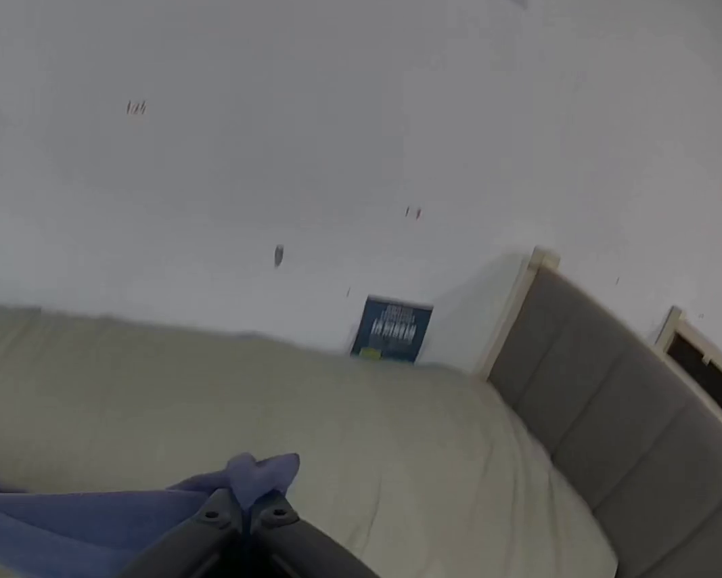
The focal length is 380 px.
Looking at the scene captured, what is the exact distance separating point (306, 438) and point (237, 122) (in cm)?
59.9

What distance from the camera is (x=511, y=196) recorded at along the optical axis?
34.56 inches

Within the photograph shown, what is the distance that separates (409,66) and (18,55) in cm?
82.7

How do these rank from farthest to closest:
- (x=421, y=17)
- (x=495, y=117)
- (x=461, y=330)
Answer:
(x=461, y=330), (x=495, y=117), (x=421, y=17)

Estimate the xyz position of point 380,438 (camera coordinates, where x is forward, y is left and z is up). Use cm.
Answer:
(61.7, -4.1, -24.7)

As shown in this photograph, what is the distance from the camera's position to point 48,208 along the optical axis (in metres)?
0.640

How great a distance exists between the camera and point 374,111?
0.742m

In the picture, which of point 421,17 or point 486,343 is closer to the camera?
point 421,17

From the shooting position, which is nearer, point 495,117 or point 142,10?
point 142,10

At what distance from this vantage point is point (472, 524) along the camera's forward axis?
482 millimetres

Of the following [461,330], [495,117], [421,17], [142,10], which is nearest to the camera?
[142,10]

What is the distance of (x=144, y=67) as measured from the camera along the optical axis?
597 mm

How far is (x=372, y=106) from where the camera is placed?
73.7 centimetres

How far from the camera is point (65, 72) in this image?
21.52 inches

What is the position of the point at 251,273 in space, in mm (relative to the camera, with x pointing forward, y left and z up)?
(820, 238, 36)

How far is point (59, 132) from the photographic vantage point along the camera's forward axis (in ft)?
1.936

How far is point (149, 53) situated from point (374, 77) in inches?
17.56

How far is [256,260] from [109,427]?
1.540 ft

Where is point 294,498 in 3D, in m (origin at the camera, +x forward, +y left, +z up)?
(0.452, 0.077, -0.275)

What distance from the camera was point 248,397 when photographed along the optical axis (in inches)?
24.58

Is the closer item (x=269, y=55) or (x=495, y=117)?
(x=269, y=55)

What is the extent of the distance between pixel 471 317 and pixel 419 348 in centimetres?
15.8

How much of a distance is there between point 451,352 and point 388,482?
1.779 ft
